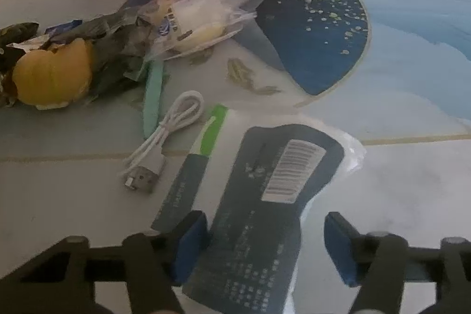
estimated width of the barcode at (x=271, y=192)	0.015 m
the barcode at (x=271, y=192) range from camera	0.139 m
the green pen at (x=152, y=98) distance from viewpoint	0.239 m
